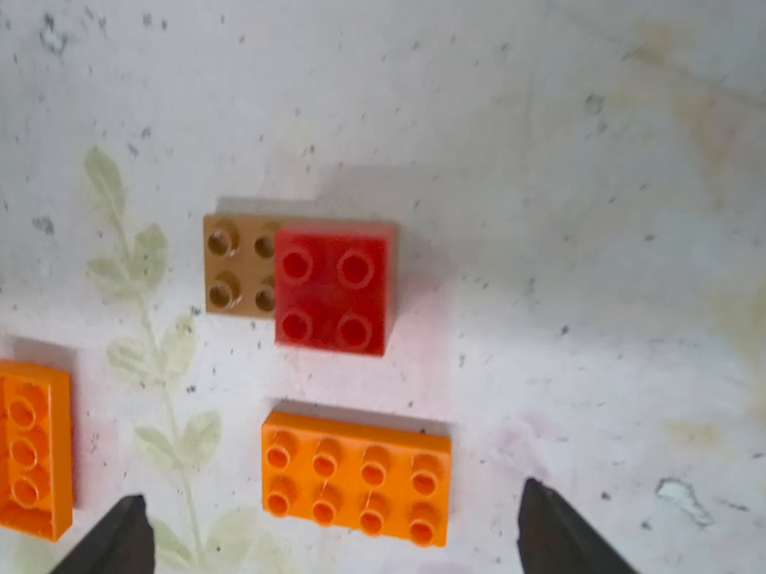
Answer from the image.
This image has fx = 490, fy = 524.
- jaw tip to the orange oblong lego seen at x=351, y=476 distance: 7.1 cm.
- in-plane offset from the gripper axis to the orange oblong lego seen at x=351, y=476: Right: 0.5 cm / down: 5.0 cm.
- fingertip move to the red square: Right: 0.0 cm / up: 2.5 cm / forward: 5.3 cm.
